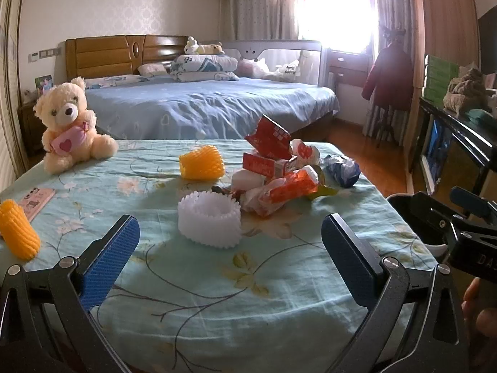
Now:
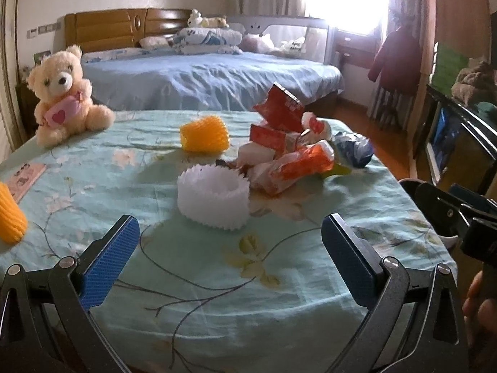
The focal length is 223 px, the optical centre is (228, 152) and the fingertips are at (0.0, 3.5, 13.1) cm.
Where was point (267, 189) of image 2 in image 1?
[258, 211]
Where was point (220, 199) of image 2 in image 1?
[215, 221]
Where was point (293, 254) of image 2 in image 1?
[281, 268]
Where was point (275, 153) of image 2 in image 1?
[265, 179]
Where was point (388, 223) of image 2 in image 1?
[373, 237]
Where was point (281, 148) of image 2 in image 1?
[271, 174]
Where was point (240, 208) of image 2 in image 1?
[232, 229]
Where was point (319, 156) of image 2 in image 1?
[304, 180]
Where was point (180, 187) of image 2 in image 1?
[181, 211]
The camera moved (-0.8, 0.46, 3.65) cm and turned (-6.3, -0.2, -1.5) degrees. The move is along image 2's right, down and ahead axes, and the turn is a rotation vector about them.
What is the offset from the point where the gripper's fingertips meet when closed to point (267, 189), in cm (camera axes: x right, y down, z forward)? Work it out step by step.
Same point in image 1: (258, 211)
Lens distortion: small
With the camera's turn undone = (258, 211) rotated by (6.3, 0.2, 1.5) degrees = (257, 186)
Disparity in x = 257 - 267 = -10 px
Pixels from centre = 257 - 228 = 29 px
Depth = (focal length * move right - pixels from centre * move ahead) / disparity = (223 * (-0.8) - 29 * 3.65) / (-10) = (-178.4 - 105.85) / (-10) = -284.25 / (-10) = 28.4 cm
Right of the camera ≈ 5.1 cm
Down from the camera ≈ 4.8 cm
From the fingertips = (right, down, depth) - fingertips = (5.1, 4.8, 28.4) - (0.0, 3.5, 13.1) = (5.1, 1.3, 15.3) cm
Between the fingers? no
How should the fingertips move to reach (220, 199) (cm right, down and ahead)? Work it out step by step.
Same point in image 1: (215, 221)
Lens distortion: small
With the camera's turn undone = (215, 221) rotated by (6.3, 0.2, 1.5) degrees = (215, 195)
Disparity in x = 215 - 220 = -5 px, too small to triangulate
Estimated depth ≈ 21.5 cm
Right of the camera = (x - centre x) * depth / focal length = (220 - 228) * 21.5 / 223 = -0.8 cm
Down from the camera = (y - centre y) * depth / focal length = (199 - 152) * 21.5 / 223 = 4.5 cm
From the fingertips = (right, down, depth) - fingertips = (-0.8, 4.5, 21.5) - (0.0, 3.5, 13.1) = (-0.8, 1.0, 8.4) cm
Between the fingers? no
